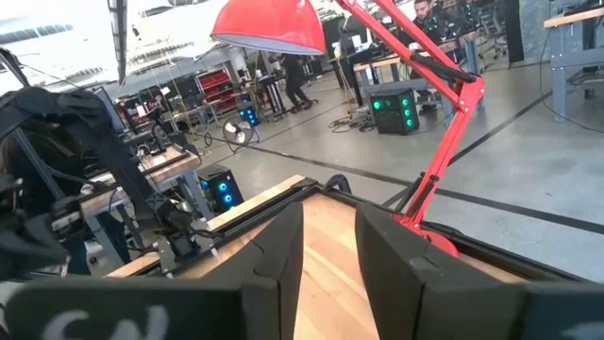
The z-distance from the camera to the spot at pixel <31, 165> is 1.61 m.
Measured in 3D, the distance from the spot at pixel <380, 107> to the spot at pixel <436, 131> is 0.68 m.
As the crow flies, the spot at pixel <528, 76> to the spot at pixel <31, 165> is 4.96 m.
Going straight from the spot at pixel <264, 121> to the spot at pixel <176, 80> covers 1.62 m.
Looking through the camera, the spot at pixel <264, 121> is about 5.65 m away.
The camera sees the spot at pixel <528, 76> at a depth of 3.84 m.
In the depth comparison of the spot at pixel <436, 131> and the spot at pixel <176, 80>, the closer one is the spot at pixel <436, 131>.
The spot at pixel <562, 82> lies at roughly 2.55 m from the camera.
